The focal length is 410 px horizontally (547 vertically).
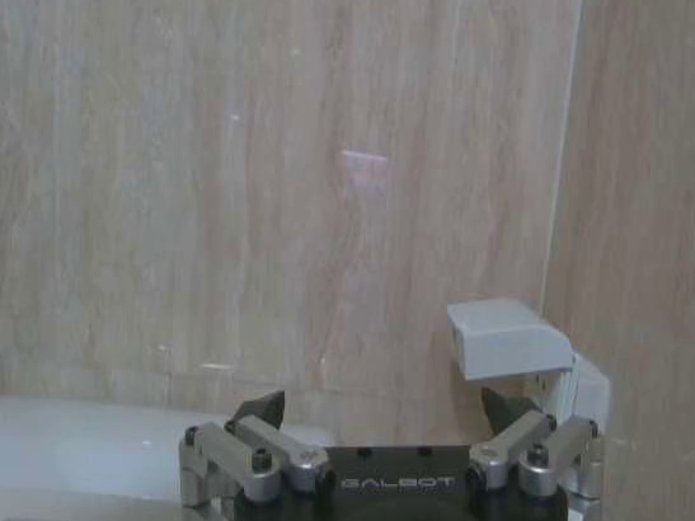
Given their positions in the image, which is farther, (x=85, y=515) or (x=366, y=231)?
(x=366, y=231)

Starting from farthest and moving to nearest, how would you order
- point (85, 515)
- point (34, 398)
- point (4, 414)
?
point (34, 398) > point (4, 414) > point (85, 515)

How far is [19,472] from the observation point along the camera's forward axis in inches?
12.92

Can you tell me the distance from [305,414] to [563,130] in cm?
43.2

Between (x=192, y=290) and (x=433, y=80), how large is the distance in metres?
0.359

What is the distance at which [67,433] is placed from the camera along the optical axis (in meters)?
0.389

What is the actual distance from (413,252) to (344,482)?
0.402 metres

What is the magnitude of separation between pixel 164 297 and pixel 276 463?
1.442ft

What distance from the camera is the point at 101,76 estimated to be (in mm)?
500

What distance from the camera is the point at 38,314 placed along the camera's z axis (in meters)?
0.516

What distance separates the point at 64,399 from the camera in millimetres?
521

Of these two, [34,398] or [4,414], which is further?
[34,398]

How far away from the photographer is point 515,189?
0.514 meters

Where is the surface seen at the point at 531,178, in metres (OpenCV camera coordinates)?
(0.237, -0.079, 0.514)

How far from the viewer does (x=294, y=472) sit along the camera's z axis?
0.125 m

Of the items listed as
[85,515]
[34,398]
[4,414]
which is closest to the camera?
[85,515]

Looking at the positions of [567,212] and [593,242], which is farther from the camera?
[567,212]

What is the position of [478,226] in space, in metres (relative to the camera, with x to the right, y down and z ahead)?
(0.168, -0.033, 0.516)

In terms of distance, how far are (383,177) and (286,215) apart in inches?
4.93

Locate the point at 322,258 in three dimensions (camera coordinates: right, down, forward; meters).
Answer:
(-0.032, -0.002, 0.516)

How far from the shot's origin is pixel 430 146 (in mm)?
510

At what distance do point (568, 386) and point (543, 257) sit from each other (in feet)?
0.561

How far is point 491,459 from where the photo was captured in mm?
127
